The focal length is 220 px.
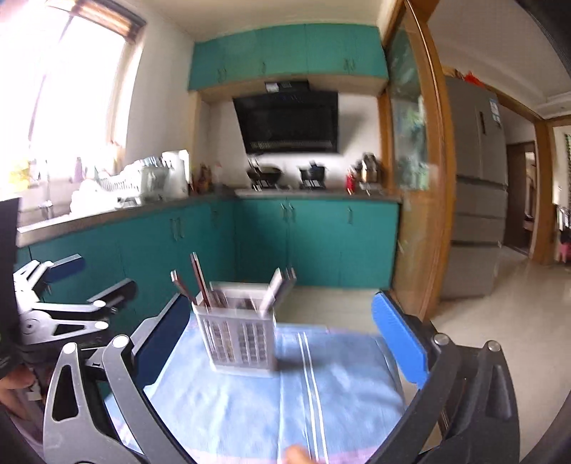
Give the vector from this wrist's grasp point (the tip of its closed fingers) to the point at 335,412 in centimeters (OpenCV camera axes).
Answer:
(9.0, 27.5, 14.6)

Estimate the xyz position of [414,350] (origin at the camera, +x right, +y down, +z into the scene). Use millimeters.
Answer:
(52, 47, 67)

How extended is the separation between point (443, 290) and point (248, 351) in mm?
1703

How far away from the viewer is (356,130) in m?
1.91

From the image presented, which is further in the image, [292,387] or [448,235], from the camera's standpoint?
[448,235]

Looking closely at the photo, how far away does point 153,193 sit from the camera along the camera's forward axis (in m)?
0.93

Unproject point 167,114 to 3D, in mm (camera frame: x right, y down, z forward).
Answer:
(-973, -988, 1469)

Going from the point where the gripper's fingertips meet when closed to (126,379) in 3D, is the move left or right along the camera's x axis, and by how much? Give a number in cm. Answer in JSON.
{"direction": "left", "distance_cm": 5.1}

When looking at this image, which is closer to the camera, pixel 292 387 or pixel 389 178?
pixel 292 387

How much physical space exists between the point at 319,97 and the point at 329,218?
1.01m

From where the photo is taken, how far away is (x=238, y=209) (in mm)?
1715

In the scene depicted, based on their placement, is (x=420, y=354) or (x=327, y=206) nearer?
(x=420, y=354)

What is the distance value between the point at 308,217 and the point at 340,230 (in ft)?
0.85

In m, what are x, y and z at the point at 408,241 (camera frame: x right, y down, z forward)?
(0.862, 0.068, 1.335)

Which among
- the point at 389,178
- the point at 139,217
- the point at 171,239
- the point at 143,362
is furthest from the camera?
the point at 389,178

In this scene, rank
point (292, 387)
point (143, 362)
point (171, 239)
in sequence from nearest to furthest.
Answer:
point (143, 362), point (292, 387), point (171, 239)

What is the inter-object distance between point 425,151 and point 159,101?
1.95 metres

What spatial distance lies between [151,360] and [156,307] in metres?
0.99

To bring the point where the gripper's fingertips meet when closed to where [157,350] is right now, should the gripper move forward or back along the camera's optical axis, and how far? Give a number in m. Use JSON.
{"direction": "back", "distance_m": 0.056}

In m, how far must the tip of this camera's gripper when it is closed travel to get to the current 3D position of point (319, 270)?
1.63

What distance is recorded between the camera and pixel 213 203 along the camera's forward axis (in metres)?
1.39

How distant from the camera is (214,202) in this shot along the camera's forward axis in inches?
54.95

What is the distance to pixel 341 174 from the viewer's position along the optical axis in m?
2.02

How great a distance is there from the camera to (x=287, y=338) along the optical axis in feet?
1.60

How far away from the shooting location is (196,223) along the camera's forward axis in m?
1.19

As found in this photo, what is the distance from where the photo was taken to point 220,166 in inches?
72.07

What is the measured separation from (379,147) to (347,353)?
2011 mm
